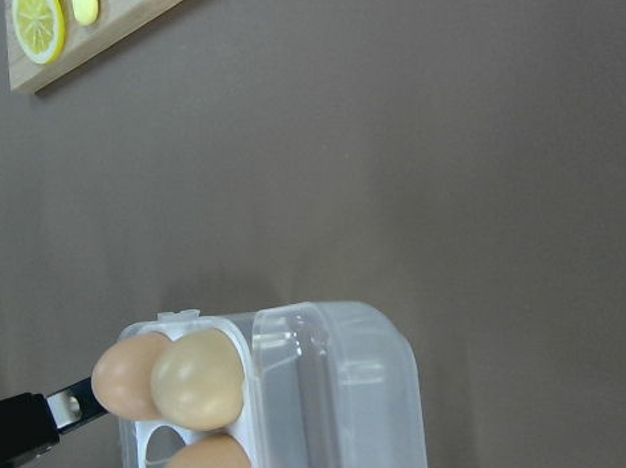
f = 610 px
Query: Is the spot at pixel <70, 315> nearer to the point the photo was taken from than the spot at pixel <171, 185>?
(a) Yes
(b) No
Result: (b)
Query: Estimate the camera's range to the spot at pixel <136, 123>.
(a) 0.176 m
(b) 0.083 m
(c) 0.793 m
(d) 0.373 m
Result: (d)
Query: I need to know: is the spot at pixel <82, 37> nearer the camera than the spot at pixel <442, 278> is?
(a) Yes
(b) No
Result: (b)
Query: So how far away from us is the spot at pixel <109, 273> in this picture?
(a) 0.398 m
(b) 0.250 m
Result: (a)
